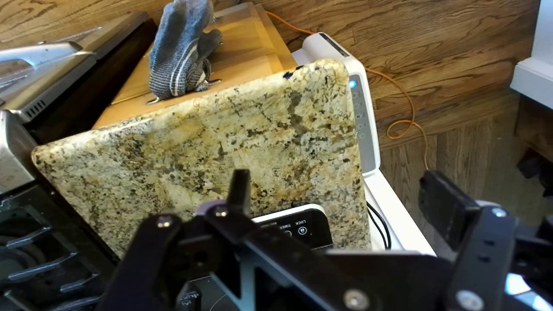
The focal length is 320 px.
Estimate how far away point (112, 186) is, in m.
0.447
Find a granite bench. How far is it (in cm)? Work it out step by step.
Pixel: (194, 142)
Edges: (60, 193), (358, 151)
Size in the image = √((358 − 60)² + (193 − 151)²) = 301 px
Physical size ≈ 42.9 cm
Depth = focal length × physical size ÷ size in the image = 320 × 42.9 ÷ 301 = 45.6 cm
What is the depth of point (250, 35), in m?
0.787
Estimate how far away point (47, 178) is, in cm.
42.4
